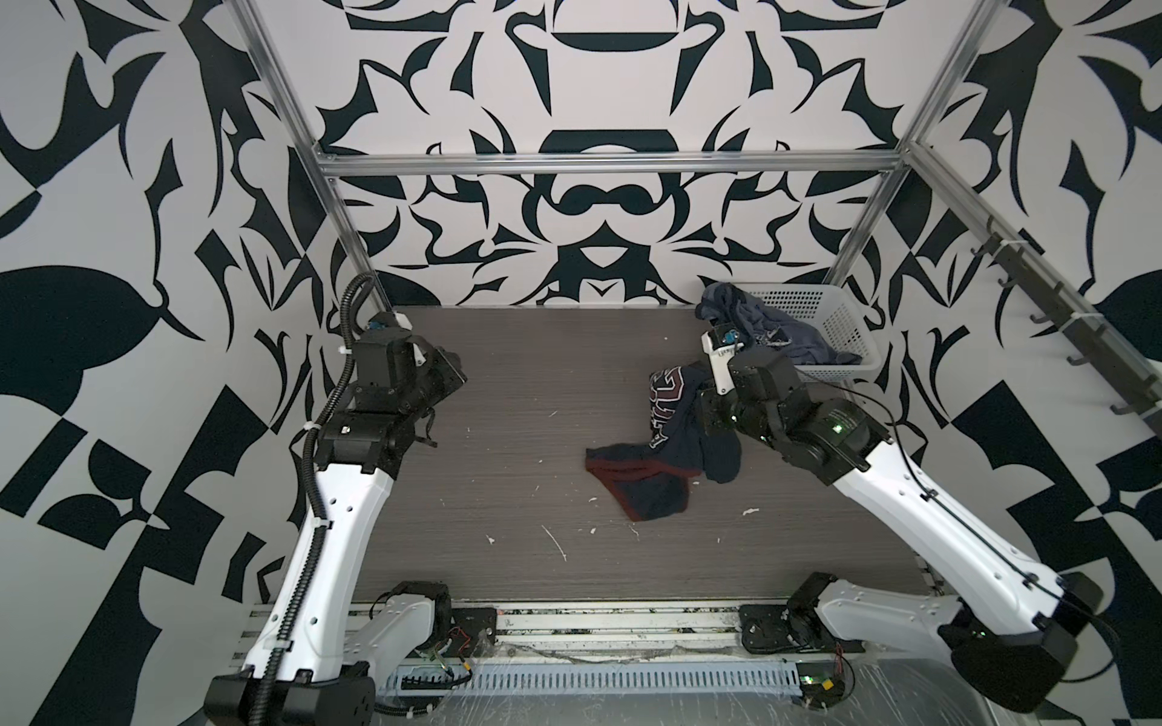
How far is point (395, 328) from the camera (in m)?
0.564
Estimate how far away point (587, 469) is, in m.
0.922
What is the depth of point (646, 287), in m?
1.236
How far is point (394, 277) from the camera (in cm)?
119.1
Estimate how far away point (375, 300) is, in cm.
122.2
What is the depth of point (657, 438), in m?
0.803
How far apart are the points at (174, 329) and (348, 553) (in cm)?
45.8
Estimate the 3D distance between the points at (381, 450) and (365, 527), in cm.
7.6
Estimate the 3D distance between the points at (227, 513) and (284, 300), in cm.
39.1
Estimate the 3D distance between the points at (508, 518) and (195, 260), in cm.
65.7
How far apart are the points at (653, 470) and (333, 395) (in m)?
0.550
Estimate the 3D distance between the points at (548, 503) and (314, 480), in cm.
52.0
